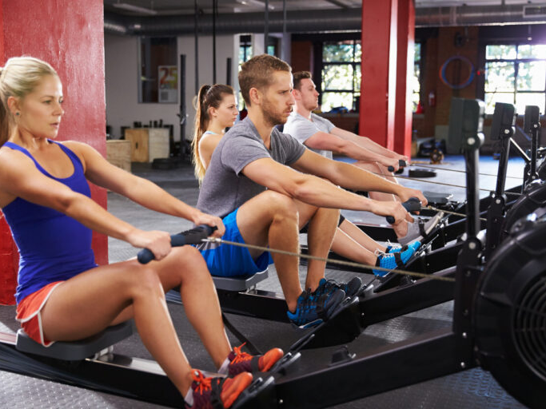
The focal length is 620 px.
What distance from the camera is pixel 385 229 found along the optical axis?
13.3 feet

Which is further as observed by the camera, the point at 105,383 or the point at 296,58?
the point at 296,58

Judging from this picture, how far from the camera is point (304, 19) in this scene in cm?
1049

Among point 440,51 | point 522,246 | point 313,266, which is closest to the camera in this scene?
point 522,246

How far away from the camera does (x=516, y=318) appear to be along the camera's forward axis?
4.73ft

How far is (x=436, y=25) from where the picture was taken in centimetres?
1066

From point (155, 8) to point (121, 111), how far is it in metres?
2.40

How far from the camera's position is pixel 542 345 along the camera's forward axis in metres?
1.43

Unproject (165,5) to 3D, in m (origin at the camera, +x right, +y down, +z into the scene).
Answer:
(-2.12, -3.93, 12.21)

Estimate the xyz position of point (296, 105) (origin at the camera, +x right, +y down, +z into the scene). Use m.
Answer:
(0.15, -0.61, 3.80)

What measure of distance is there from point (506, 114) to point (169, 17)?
33.5ft

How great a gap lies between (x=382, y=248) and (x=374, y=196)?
882 millimetres

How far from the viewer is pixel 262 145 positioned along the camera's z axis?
222cm

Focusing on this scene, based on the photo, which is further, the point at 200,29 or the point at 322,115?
the point at 322,115

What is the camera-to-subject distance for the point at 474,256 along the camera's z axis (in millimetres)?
1513

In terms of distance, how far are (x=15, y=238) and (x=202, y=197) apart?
35.4 inches

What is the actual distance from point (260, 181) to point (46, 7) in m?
1.63

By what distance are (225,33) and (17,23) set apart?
852 centimetres

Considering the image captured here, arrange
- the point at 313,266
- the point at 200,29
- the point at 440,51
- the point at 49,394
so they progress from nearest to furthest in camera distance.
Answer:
the point at 49,394
the point at 313,266
the point at 200,29
the point at 440,51

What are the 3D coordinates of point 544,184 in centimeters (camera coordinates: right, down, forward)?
(105, -8, 239)

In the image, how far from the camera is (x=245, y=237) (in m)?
2.30

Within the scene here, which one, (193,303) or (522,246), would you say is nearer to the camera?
(522,246)

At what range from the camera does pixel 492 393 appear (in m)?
2.09
